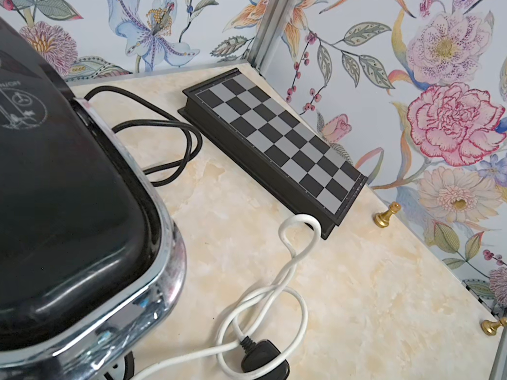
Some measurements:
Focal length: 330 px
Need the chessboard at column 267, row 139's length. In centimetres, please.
31.4 centimetres
